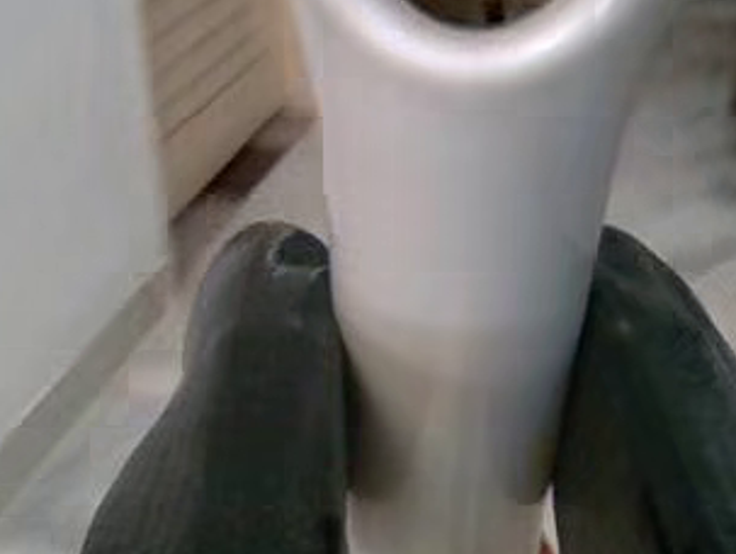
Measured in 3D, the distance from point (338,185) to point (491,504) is 3.5 centimeters.
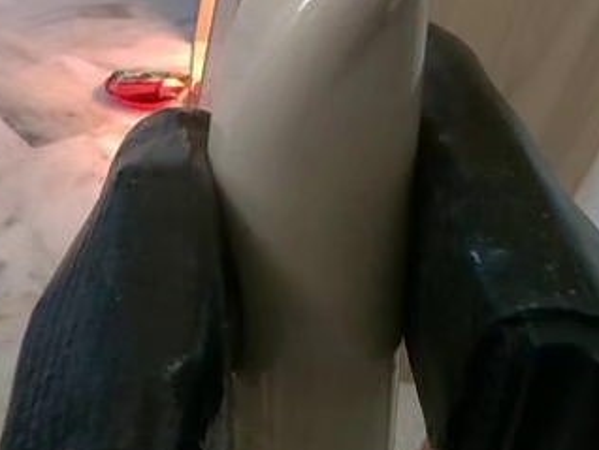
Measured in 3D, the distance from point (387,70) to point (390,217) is 1.5 centimeters.
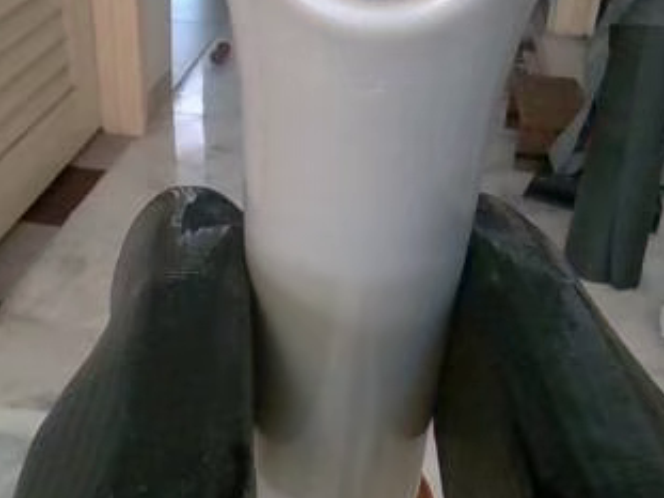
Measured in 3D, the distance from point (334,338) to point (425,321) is 0.8 centimeters.
